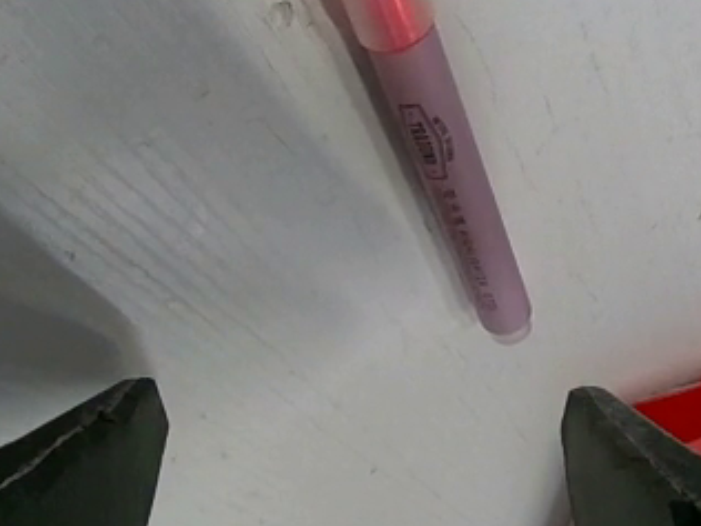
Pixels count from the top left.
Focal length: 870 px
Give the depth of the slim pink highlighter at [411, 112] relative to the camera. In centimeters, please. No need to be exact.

14 cm.

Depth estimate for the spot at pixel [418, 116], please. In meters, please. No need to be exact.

Maybe 0.14 m.

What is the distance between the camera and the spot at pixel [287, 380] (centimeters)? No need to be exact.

About 17 cm from the camera.

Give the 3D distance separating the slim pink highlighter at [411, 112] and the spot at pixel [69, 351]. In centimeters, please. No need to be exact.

The distance is about 7 cm.

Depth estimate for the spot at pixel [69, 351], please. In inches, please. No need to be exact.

Looks like 6 in.

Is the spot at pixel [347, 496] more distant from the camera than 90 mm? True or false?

true

